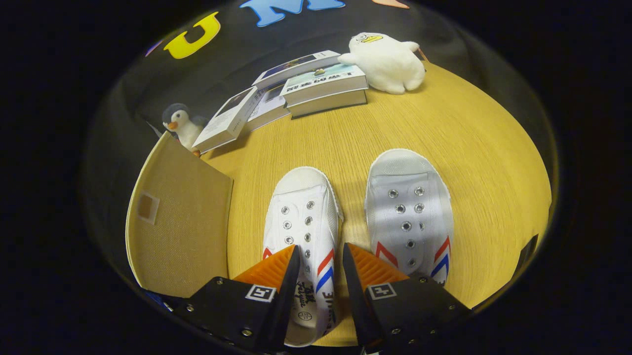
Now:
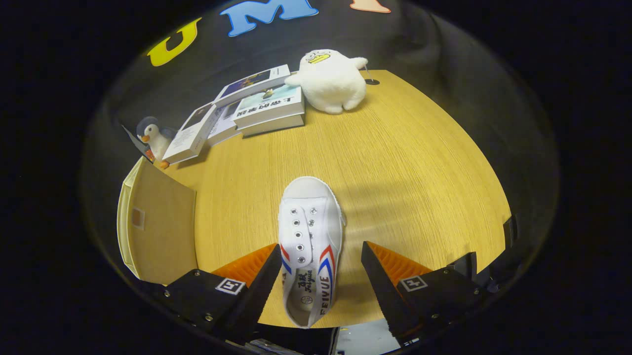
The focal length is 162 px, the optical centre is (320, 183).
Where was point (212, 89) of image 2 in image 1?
[246, 79]
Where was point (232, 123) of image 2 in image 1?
[278, 103]
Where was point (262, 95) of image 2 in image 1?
[313, 74]
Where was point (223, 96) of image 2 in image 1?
[264, 77]
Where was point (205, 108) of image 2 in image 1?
[242, 94]
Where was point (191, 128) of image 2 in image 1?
[228, 112]
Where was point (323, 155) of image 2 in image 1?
[400, 132]
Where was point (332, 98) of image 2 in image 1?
[394, 75]
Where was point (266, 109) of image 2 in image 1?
[324, 82]
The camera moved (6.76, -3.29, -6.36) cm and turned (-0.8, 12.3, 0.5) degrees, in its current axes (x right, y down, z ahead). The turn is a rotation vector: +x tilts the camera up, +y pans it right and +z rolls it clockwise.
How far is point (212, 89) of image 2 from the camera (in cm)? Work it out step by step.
Match in image 1: (246, 79)
Lens distortion: too large to triangulate
Estimated depth ≈ 48.8 cm
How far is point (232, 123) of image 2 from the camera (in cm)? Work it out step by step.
Match in image 1: (278, 103)
Lens distortion: too large to triangulate
Estimated depth ≈ 36.3 cm
